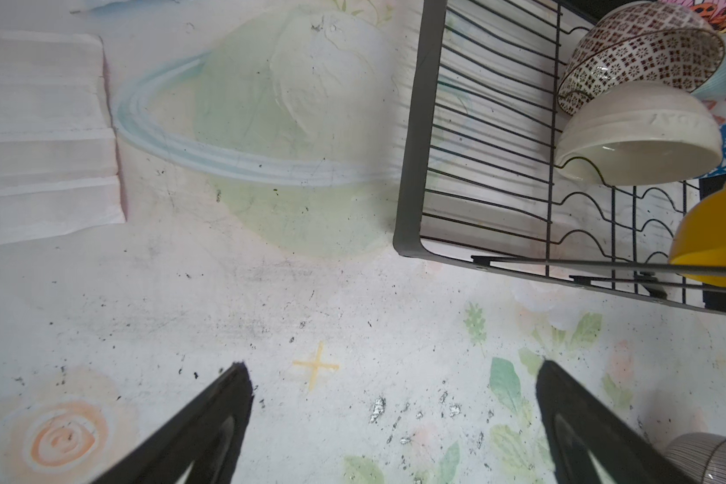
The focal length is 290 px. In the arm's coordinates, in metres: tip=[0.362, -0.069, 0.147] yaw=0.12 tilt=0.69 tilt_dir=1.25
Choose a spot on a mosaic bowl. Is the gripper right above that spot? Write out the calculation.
Mosaic bowl: pixel (638, 50)
Going straight down, the gripper lands at: (331, 314)
Error right in the picture ≈ 0.224 m
Error up in the picture ≈ 0.194 m
Picture right, in the arm's axes = (cos(yaw), sin(yaw)) = (cos(0.12), sin(0.12)) = (0.993, 0.120)
Picture up, in the arm's axes = (-sin(yaw), cos(yaw)) = (-0.120, 0.993)
Move = error right * picture right + error up * picture up = 0.224 * (0.993, 0.120) + 0.194 * (-0.120, 0.993) = (0.199, 0.220) m
Goal = tip + move = (0.362, -0.069) + (0.199, 0.220) = (0.561, 0.151) m
Length of the move = sqrt(0.199^2 + 0.220^2) = 0.297 m
Lined up (within 0.02 m)? 0.297 >= 0.02, so no
